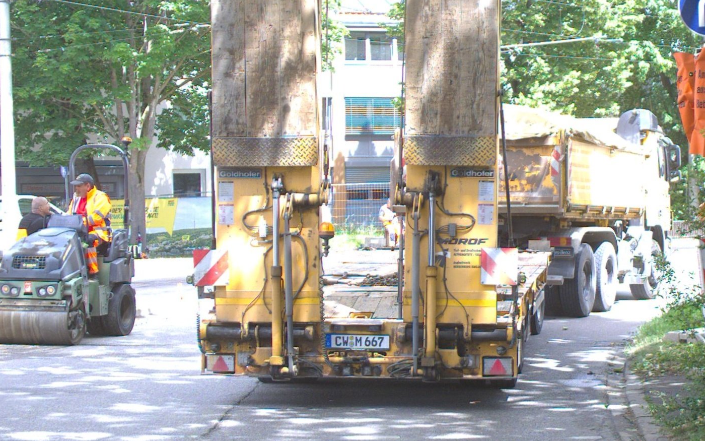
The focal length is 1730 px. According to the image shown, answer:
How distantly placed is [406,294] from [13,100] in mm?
31403

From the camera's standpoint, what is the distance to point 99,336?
799 inches

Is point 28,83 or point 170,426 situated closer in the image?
point 170,426

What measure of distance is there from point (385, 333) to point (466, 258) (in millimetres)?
864

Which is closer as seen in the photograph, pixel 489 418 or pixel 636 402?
pixel 489 418

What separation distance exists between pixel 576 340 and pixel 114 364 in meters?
6.29

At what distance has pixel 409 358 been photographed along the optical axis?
13.3 meters

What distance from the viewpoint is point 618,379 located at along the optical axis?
16404 mm

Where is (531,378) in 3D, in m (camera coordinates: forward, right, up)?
(15.17, 1.58, -1.38)

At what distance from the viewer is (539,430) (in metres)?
12.6

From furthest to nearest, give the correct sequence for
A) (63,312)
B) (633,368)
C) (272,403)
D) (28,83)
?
(28,83) → (63,312) → (633,368) → (272,403)

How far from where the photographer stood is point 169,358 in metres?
18.3

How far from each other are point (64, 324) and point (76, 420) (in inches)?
260

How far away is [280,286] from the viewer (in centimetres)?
1323

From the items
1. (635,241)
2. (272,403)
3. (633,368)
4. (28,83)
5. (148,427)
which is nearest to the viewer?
(148,427)

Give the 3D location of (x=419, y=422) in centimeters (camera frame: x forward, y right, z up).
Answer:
(1319, 51, -153)

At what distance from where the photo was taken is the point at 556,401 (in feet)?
47.5

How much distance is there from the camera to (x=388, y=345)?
13.4 meters

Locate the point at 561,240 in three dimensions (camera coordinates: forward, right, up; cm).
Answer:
(2432, 295, -28)

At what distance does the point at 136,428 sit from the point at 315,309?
165 cm

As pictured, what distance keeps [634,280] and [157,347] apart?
11.2 m

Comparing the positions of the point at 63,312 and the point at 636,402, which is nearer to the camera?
the point at 636,402

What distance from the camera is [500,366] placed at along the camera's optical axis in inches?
521
